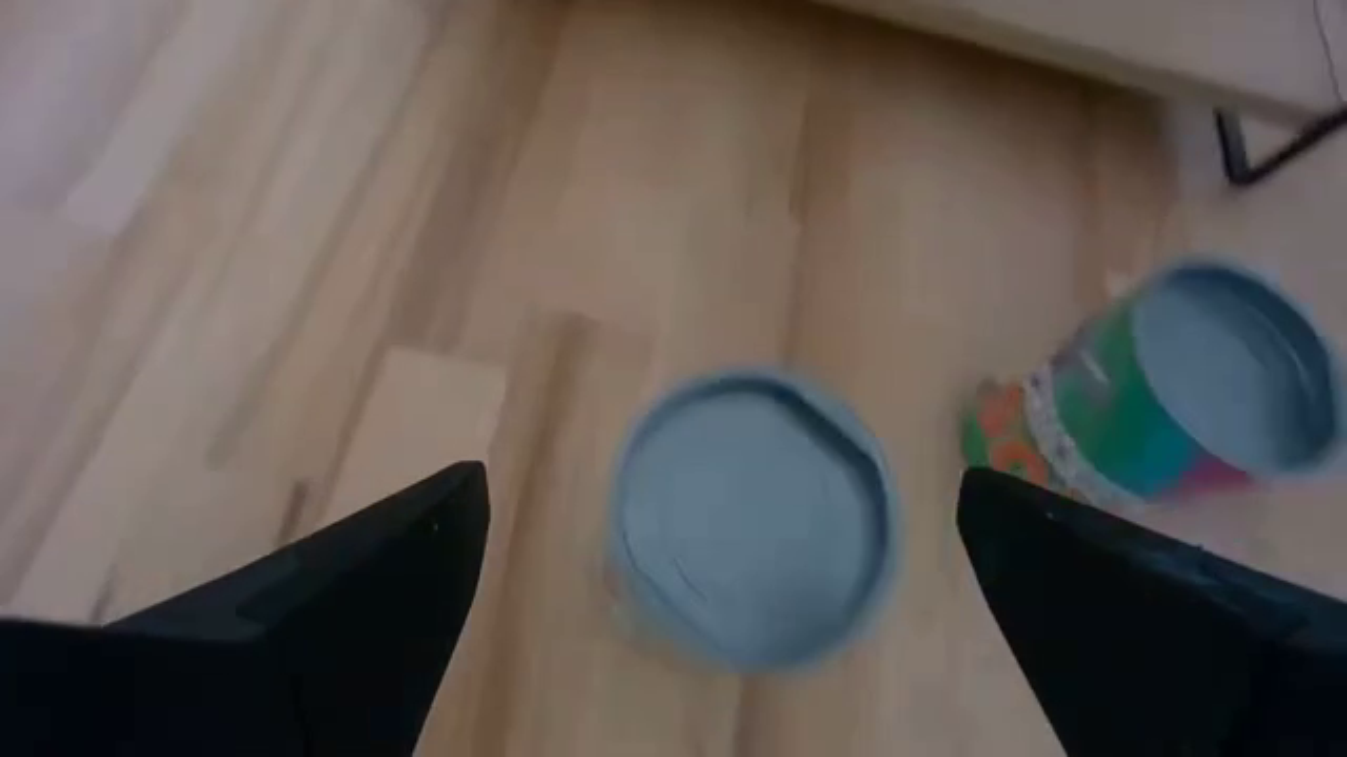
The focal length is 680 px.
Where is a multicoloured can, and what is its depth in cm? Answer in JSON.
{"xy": [1181, 406], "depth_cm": 17.6}
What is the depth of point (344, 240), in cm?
23.9
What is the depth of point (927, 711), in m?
0.214
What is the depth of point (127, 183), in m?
0.233
